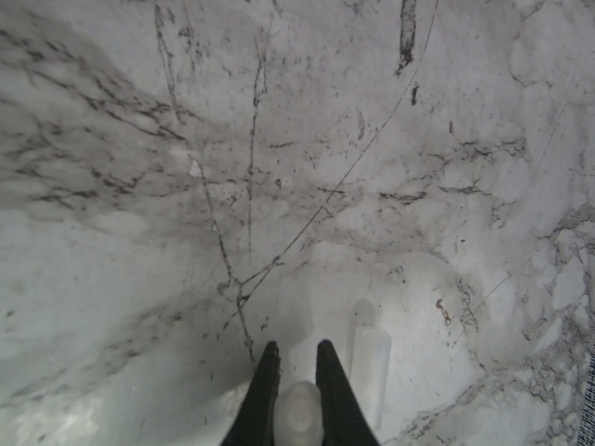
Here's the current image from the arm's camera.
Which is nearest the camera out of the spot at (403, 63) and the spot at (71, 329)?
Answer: That's the spot at (71, 329).
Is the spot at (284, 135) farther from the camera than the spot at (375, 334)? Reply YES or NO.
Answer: NO
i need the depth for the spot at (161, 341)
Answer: Its depth is about 8.2 cm.
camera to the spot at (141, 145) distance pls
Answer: Around 7.4 cm.
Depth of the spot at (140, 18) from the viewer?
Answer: It's 7.0 cm away.
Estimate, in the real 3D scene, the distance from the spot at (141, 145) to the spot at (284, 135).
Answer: 4.5 cm or so.
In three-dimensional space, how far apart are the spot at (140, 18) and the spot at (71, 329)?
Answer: The distance is about 8.5 cm.
